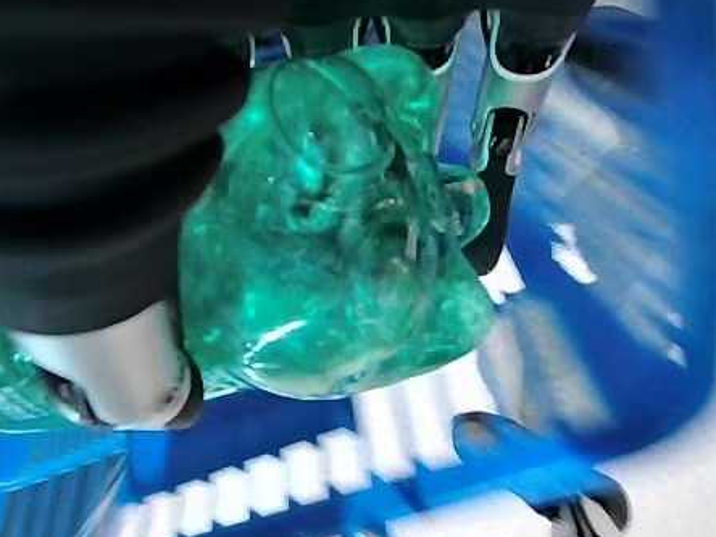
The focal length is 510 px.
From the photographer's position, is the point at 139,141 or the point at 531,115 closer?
the point at 139,141

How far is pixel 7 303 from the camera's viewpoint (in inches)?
2.50

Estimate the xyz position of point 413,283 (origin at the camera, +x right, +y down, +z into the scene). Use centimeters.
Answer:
(1.2, 0.3, 11.0)

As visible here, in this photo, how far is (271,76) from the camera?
0.354ft

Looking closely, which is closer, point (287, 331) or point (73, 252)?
point (73, 252)

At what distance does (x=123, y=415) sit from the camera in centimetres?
9.1

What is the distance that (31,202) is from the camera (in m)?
0.052

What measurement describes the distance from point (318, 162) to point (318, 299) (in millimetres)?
28

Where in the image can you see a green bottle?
(326, 236)

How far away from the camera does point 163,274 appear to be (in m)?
0.072

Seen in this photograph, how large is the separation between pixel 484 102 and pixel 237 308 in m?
0.086

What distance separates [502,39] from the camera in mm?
119

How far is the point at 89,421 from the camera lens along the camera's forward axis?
0.090 metres

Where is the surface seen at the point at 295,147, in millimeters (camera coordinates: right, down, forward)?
(-13, -25, 107)

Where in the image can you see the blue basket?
[326, 507]

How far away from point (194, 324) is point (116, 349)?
0.122ft

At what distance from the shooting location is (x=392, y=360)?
0.115m

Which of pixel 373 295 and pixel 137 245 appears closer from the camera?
pixel 137 245

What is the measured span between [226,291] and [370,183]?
3.9cm
